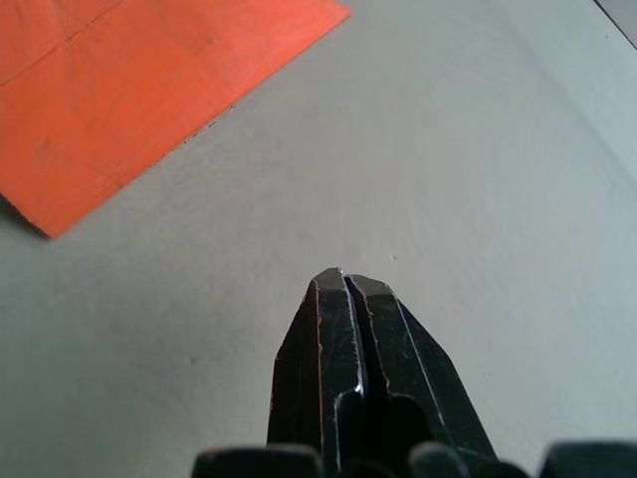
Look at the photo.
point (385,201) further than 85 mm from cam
Yes.
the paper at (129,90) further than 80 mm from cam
Yes.
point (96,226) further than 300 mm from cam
No.
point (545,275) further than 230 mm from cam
No.
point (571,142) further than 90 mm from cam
Yes.
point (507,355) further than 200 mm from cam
No.
